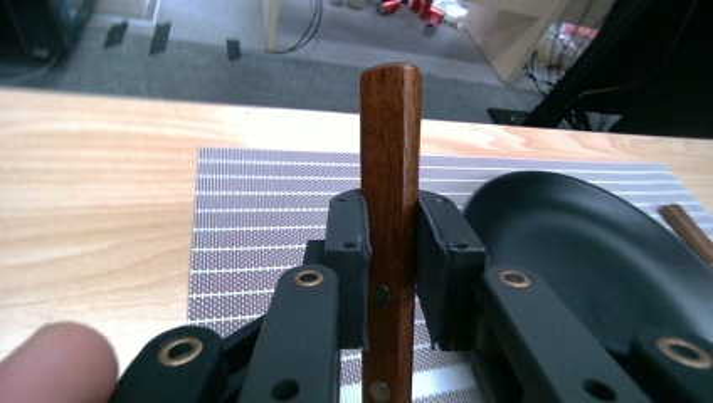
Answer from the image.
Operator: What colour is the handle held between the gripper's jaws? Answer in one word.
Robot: Brown
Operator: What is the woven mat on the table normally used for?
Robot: Protecting the table under dishes
Operator: Could you estimate how far the black pan at pixel [580, 252] is from the camera?
Robot: 252 mm
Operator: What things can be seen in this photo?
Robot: A gripper holding a wooden handle, a dark round dish or pan, a striped placemat, a wooden table and a fingertip are in view.
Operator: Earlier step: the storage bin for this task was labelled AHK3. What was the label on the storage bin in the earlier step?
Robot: AHK3
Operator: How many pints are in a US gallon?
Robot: Eight pints
